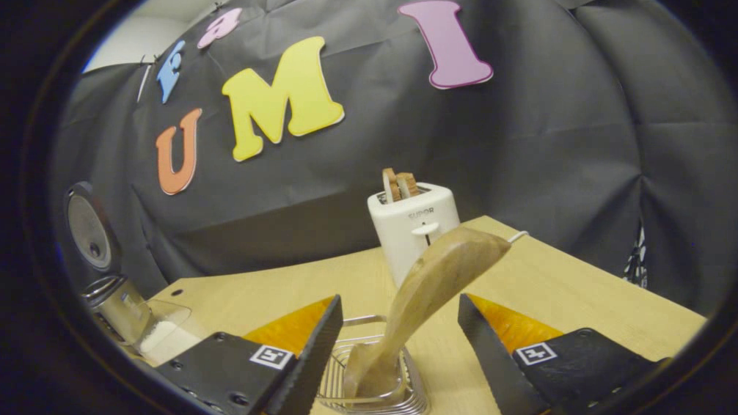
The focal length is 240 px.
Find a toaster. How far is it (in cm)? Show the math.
Location: (412, 219)
Edge pixels: (380, 241), (457, 214)
Span in the image = sqrt((457 - 380)**2 + (241 - 214)**2) = 82 px
Physical span ~ 12.4 cm
Depth = focal length * physical span / span in the image = 240 * 12.4 / 82 = 36.3 cm
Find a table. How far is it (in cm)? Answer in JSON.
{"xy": [588, 306], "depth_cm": 19.5}
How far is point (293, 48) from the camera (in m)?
0.477
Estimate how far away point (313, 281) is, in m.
0.487
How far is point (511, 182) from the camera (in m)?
0.544
